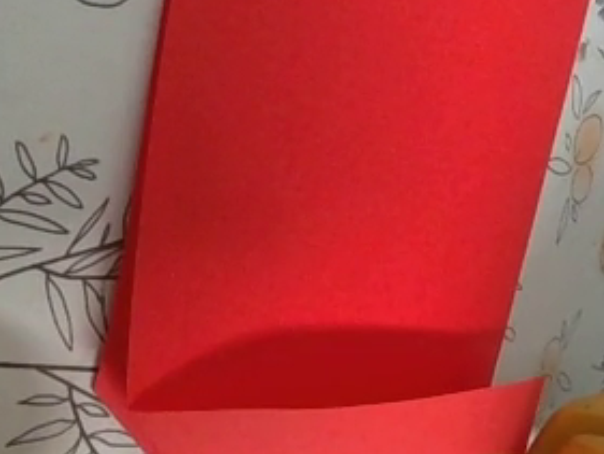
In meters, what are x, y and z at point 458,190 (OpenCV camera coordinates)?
(0.027, -0.006, 0.146)

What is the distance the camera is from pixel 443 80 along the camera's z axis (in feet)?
0.442

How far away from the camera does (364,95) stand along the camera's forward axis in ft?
0.401

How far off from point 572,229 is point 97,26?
13.2 cm

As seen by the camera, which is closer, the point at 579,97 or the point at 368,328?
the point at 368,328

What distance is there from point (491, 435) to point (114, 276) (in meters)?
0.097

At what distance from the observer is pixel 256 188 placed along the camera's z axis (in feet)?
0.368

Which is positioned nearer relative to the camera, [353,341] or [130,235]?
[130,235]

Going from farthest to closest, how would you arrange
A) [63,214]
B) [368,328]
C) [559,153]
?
[559,153] → [368,328] → [63,214]

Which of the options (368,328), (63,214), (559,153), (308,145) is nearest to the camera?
(63,214)

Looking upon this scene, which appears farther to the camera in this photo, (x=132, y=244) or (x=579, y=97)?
(x=579, y=97)

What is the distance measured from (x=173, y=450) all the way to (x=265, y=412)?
1.6cm

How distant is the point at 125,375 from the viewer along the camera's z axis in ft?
0.348

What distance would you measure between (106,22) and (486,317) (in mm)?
104

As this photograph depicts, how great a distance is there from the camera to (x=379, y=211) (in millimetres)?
132

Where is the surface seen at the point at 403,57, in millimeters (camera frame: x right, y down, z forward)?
(15, -25, 126)

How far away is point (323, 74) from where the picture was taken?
4.54 inches

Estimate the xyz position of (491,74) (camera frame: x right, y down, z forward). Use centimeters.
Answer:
(3.2, -2.6, 14.4)

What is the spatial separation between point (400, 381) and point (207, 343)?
0.048 metres

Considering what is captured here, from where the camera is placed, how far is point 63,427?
0.101m

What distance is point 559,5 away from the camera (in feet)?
0.515

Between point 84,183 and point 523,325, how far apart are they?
0.120 m

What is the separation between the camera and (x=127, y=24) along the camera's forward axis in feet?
0.303
